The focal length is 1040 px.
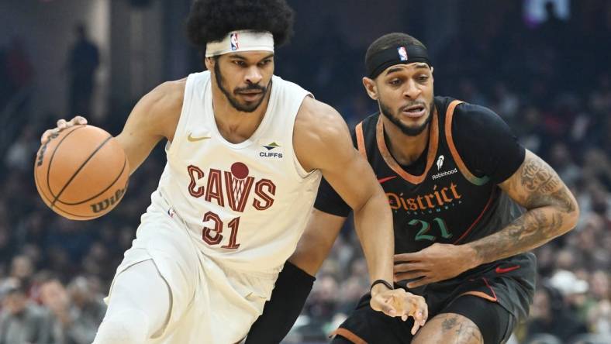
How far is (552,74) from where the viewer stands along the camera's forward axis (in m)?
15.8

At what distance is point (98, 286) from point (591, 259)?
5.88 m

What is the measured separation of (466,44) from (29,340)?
891 cm

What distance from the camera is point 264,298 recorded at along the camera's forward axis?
5090 mm

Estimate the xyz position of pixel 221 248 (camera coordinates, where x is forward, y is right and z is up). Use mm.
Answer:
(4926, -400, -363)

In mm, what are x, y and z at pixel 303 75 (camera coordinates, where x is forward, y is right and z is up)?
(17109, -32, 1594)

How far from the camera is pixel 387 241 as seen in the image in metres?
4.78

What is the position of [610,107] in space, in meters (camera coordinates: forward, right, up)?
(14.55, 4.28, 0.91)

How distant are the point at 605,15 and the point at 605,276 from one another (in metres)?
6.78

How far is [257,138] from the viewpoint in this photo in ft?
15.9

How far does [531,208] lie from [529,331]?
5439mm

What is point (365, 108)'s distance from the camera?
51.5ft

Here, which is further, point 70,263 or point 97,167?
point 70,263

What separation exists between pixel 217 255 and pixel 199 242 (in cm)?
10

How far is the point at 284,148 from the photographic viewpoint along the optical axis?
189 inches

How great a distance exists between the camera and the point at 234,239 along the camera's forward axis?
491 centimetres

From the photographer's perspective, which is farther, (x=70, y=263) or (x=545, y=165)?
(x=70, y=263)

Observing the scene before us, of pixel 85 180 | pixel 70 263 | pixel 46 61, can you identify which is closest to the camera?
pixel 85 180

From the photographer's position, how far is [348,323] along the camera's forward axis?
5121mm

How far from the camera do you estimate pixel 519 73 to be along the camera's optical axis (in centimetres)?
1591

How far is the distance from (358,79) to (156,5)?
357cm

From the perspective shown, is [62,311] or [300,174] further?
[62,311]

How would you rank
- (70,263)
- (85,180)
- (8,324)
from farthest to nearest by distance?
(70,263) > (8,324) > (85,180)
